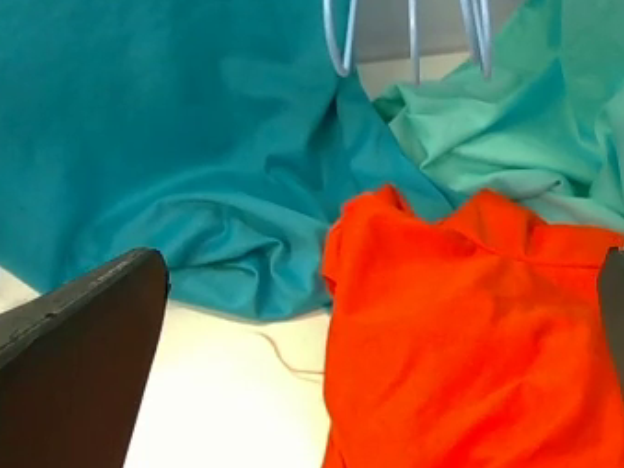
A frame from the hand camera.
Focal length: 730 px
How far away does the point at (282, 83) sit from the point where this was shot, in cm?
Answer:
Its depth is about 60.0 cm.
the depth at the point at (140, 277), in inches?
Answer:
Close to 5.5 in.
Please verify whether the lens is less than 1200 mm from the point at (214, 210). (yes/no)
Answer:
yes
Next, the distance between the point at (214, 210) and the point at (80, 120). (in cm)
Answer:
Straight line: 12.1 cm.
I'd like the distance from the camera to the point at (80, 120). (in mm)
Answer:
559 mm, roughly.
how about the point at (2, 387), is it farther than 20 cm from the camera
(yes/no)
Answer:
no
